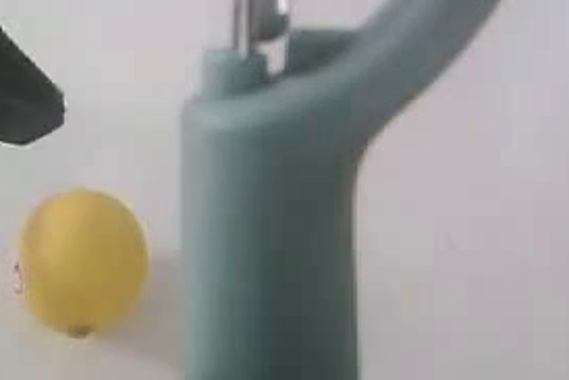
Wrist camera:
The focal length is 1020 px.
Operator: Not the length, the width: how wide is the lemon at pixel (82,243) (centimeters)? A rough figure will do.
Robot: 5 centimeters wide.
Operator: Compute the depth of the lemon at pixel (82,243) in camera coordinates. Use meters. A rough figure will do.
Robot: About 0.43 meters from the camera.
